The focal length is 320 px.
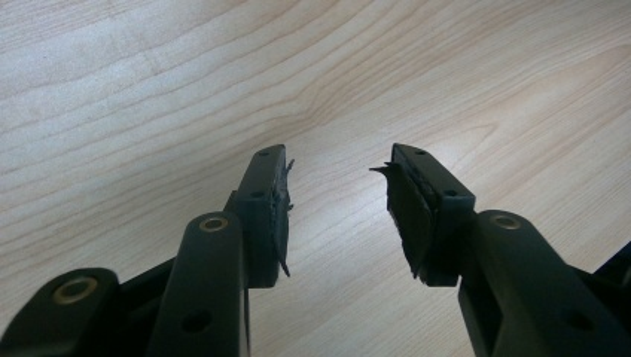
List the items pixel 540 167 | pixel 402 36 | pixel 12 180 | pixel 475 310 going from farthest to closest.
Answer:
pixel 540 167 > pixel 402 36 > pixel 12 180 > pixel 475 310

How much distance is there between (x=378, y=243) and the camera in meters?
0.176

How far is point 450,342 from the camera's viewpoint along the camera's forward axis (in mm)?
187

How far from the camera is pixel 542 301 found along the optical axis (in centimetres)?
5.3

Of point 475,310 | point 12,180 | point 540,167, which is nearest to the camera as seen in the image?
point 475,310

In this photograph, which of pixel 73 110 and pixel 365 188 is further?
pixel 365 188

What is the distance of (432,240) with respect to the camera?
0.081 meters

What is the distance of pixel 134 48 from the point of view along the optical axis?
14.5cm

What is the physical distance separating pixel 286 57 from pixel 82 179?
109mm

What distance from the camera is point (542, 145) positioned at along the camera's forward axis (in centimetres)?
21.0

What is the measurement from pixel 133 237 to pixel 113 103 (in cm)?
6.0

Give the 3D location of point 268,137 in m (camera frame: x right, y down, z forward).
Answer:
(-0.023, -0.021, 0.161)

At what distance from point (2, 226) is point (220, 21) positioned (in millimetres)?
129

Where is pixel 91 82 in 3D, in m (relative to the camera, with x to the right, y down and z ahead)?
(-0.098, -0.042, 0.140)

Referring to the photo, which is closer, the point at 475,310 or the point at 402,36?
the point at 475,310

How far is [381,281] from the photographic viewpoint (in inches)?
6.94

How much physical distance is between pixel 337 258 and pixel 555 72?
193 millimetres

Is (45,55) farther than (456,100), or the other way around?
(456,100)

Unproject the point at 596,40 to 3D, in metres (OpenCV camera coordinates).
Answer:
(0.197, -0.097, 0.225)

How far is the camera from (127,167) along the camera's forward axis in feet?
0.472

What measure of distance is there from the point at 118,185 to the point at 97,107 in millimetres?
35

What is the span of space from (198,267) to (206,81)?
11.5cm

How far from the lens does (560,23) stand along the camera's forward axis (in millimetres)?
216
